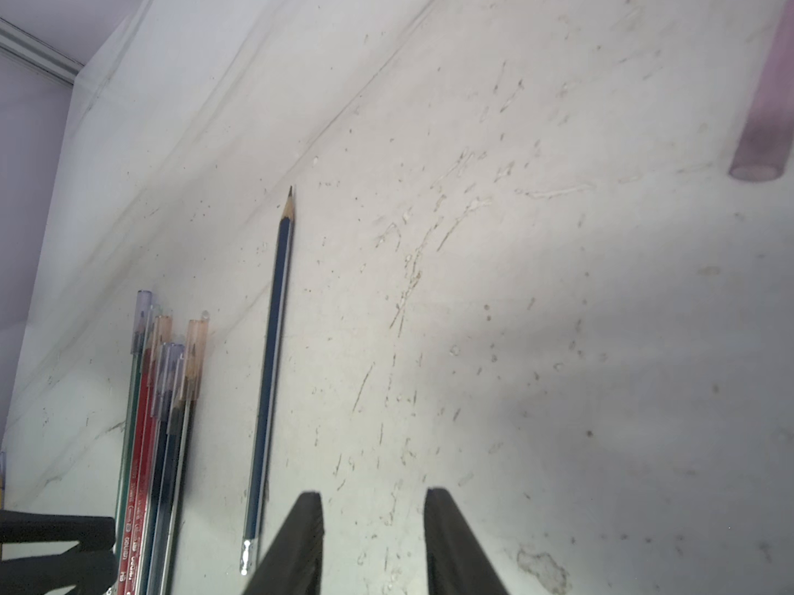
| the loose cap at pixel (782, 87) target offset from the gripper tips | right 0.105 meters / up 0.091 meters / forward 0.045 meters |
